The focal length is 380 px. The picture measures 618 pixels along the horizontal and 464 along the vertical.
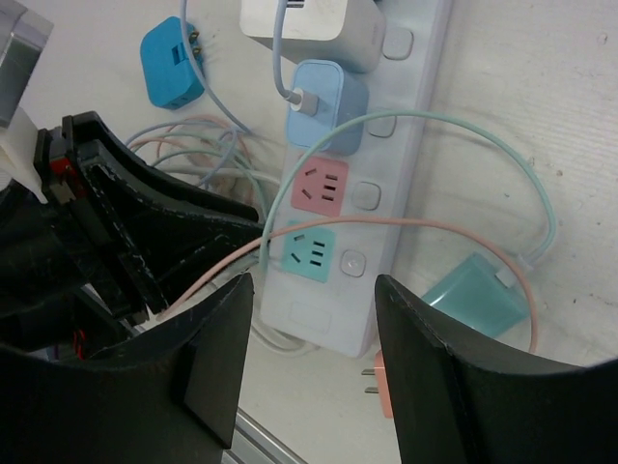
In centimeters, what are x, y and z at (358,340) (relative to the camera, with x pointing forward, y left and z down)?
(23.5, -2.6, 6.3)

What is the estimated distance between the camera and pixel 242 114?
29.9 centimetres

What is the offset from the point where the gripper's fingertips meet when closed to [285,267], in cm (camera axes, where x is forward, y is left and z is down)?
(10.1, 1.9, 0.1)

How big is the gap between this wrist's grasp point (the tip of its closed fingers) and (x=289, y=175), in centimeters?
9.9

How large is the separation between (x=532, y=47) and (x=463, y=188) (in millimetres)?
80

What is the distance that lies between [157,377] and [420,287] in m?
0.20

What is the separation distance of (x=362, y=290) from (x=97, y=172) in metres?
0.15

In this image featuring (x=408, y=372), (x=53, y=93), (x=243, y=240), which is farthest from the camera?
(x=53, y=93)

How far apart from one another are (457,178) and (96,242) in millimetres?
198

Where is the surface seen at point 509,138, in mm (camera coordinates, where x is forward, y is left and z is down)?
(209, -107, -55)

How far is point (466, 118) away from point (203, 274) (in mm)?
182

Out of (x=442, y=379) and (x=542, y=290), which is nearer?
(x=442, y=379)

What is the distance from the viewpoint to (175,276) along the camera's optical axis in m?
0.22

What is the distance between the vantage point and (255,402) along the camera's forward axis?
325 mm

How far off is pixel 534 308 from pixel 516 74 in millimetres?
127

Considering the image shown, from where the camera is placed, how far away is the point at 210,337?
9.3cm

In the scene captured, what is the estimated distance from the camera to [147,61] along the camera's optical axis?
324mm

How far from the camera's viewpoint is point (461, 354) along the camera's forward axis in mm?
73

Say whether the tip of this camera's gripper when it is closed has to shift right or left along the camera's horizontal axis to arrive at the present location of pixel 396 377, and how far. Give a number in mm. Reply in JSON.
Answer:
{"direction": "right", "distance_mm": 25}

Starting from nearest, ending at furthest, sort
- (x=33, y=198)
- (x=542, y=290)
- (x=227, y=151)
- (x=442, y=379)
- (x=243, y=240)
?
(x=442, y=379) → (x=33, y=198) → (x=542, y=290) → (x=243, y=240) → (x=227, y=151)

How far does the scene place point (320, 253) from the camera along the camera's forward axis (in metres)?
0.24

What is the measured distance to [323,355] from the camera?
285 mm

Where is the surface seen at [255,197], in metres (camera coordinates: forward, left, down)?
(0.300, 0.048, -0.032)

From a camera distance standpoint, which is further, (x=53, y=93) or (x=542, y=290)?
(x=53, y=93)

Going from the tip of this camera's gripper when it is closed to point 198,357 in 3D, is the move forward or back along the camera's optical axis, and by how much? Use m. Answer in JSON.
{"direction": "back", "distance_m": 0.066}

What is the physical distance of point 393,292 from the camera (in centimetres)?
12.1

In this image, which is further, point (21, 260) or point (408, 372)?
point (21, 260)
